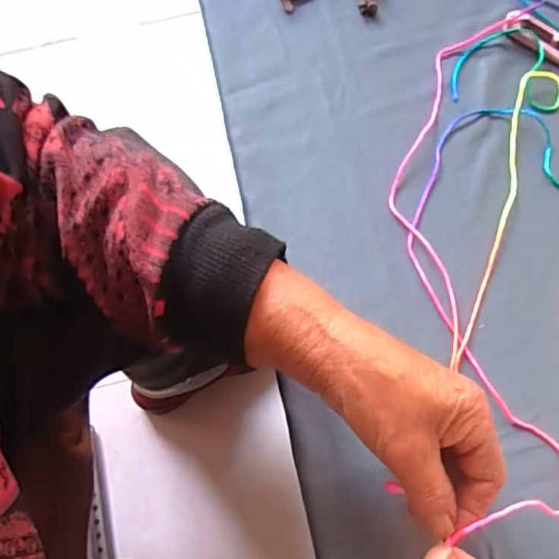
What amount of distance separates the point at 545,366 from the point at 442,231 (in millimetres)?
119

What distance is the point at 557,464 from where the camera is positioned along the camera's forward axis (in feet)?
1.028

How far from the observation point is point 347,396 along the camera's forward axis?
252 millimetres

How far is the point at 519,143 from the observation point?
1.346 ft

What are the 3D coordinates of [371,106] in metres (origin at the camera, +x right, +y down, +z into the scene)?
(0.072, -0.123, 0.443)

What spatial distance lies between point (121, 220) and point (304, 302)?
0.315 feet

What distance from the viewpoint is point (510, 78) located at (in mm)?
429

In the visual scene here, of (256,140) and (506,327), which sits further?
(256,140)

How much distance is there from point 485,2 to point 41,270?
0.385 m

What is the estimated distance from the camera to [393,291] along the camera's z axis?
38.4 centimetres

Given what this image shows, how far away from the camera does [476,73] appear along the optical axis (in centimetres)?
44.1

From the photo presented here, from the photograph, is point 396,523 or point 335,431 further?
point 335,431

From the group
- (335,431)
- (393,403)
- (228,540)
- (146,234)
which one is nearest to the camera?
(393,403)

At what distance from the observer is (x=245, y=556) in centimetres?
71.1

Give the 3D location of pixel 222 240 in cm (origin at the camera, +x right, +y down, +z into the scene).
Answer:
(-2.6, -1.5, 28.8)

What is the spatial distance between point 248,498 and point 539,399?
54.3cm

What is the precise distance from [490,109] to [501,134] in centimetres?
2.1

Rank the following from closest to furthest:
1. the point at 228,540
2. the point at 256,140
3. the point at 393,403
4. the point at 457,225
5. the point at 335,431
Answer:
1. the point at 393,403
2. the point at 335,431
3. the point at 457,225
4. the point at 256,140
5. the point at 228,540

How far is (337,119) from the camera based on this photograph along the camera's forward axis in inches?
17.35

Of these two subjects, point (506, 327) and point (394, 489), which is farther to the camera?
point (506, 327)

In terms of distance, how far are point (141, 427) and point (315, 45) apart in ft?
1.877

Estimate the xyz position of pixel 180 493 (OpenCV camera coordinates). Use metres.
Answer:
(-0.143, 0.312, 0.780)

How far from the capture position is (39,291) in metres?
0.332
